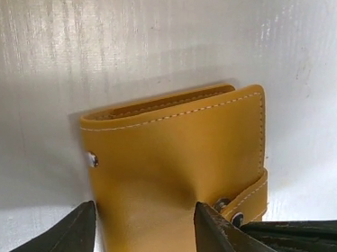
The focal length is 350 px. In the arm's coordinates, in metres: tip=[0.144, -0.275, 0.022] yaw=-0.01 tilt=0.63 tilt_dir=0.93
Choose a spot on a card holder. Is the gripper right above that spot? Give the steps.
Card holder: pixel (168, 173)
Spot straight below the gripper: (144, 209)
Offset right in the picture ≈ 0.009 m
Offset up in the picture ≈ 0.016 m
Picture right, in the arm's axes = (cos(yaw), sin(yaw)) = (cos(-0.01), sin(-0.01)) = (1.000, -0.010)
Picture up, in the arm's axes = (-sin(yaw), cos(yaw)) = (0.010, 1.000)
Move = offset right * picture right + offset up * picture up = 0.009 * (1.000, -0.010) + 0.016 * (0.010, 1.000) = (0.009, 0.016) m
Goal = tip + move = (0.144, -0.275) + (0.009, 0.016) = (0.153, -0.259) m
Distance to move = sqrt(0.009^2 + 0.016^2) = 0.018 m
Lined up (within 0.02 m)? 0.018 < 0.02, so yes
